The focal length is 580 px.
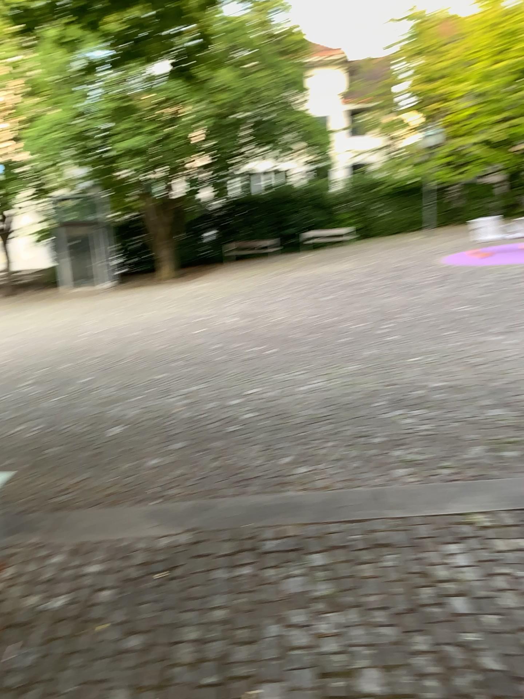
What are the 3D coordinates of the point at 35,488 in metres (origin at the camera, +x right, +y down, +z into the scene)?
(-1.59, 0.98, 4.05)

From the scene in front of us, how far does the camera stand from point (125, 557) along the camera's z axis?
9.10 feet

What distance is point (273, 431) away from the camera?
15.3 ft

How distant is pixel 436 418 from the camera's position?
4418mm

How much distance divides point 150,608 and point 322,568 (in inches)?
29.2

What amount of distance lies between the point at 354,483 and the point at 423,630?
1449mm

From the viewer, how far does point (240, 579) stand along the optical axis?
2510mm

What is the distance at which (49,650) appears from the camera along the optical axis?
2.19 m

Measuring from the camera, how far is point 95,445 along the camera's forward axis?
191 inches

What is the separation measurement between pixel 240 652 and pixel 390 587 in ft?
2.20

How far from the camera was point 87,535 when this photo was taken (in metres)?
3.04

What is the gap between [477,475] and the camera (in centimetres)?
339

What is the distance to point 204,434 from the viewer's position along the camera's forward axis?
4797 mm

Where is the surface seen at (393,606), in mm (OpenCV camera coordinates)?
(502, 999, 2246)

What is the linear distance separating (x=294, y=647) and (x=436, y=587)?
64 cm

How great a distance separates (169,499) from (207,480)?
1.18 feet

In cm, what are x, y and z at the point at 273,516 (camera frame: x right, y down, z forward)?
(5, 87, 301)
